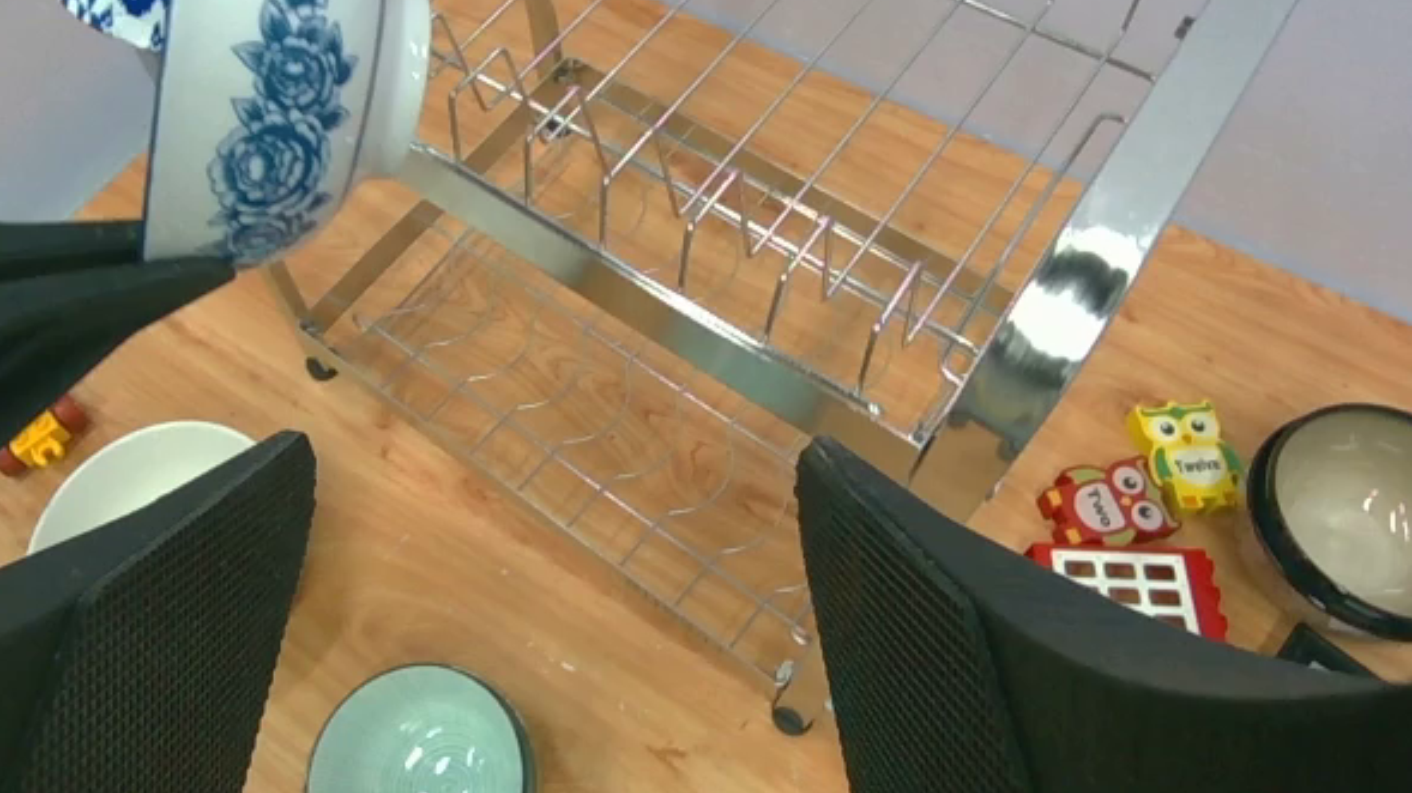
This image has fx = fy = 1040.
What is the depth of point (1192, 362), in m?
0.677
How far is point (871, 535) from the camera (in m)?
0.109
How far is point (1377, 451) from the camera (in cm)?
56.0
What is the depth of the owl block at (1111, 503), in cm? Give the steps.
True size: about 6.8 cm
Opposite edges: (1045, 513), (1158, 497)
Size in pixels = sqrt((1158 - 1045)^2 + (513 - 497)^2) = 114 px
Depth = focal length * true size / size in pixels = 1040 * 6.8 / 114 = 62.0 cm
